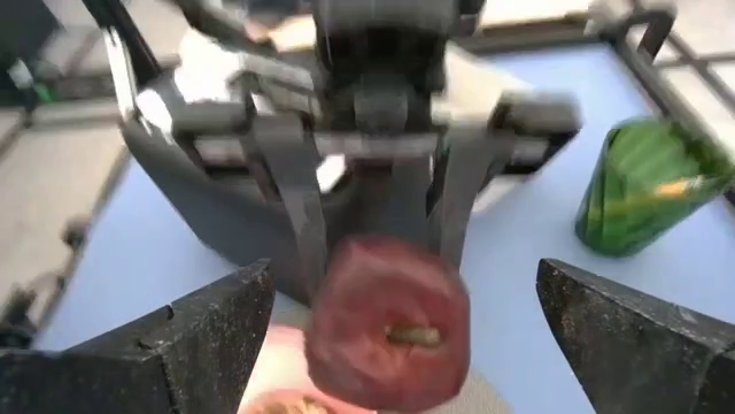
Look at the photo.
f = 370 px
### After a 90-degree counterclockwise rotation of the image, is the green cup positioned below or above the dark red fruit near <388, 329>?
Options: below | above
above

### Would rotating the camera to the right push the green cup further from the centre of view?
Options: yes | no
no

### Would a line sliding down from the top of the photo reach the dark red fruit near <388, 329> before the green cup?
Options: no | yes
no

